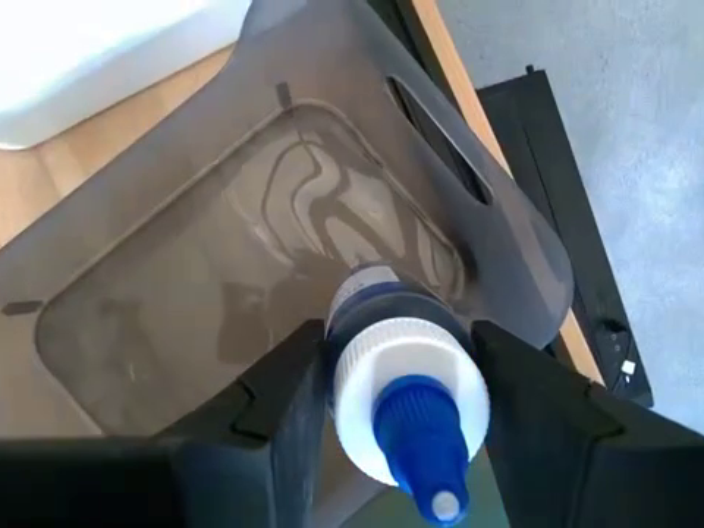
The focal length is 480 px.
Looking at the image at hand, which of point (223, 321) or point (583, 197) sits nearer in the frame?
point (223, 321)

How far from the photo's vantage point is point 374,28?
213mm

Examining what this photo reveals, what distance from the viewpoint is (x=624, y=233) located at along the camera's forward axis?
41.51 inches

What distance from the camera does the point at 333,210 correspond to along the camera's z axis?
0.734ft

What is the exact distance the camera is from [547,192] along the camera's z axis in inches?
22.29

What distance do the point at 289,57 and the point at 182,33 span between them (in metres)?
0.06

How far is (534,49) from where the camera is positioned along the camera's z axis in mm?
1048

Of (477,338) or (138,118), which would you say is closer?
(477,338)

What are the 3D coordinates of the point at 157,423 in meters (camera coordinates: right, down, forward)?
(-0.089, 0.073, 0.219)

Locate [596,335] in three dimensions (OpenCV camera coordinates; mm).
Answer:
(283, 82, 546)

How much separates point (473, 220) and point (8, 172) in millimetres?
212

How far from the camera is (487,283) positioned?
216 mm

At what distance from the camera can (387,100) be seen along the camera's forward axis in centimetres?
22.4

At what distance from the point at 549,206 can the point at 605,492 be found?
0.56 metres

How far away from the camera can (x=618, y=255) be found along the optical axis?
1053mm

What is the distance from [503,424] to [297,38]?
20.0cm

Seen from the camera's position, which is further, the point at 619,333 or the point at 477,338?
the point at 619,333

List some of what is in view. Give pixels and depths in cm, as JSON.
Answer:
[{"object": "blue-tipped squeeze bottle", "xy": [407, 395], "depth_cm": 8.1}, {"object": "grey bin", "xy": [197, 279], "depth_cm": 22.0}]
